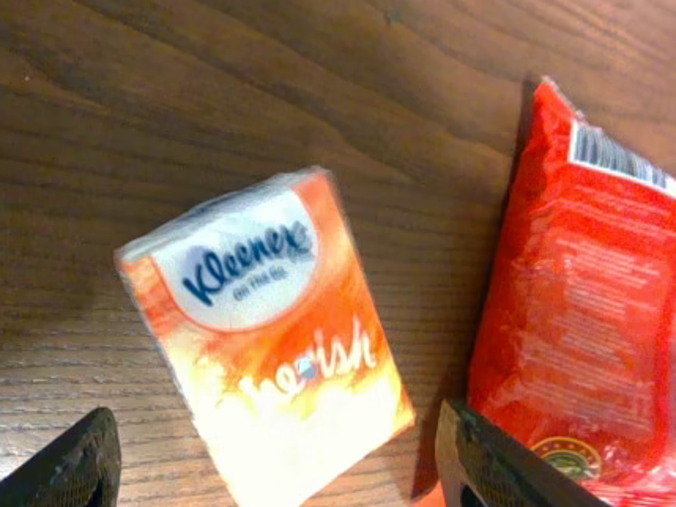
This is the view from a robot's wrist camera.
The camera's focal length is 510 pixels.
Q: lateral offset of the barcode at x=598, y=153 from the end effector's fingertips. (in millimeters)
Right: 116 mm
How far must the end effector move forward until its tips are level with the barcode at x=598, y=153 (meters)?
0.110 m
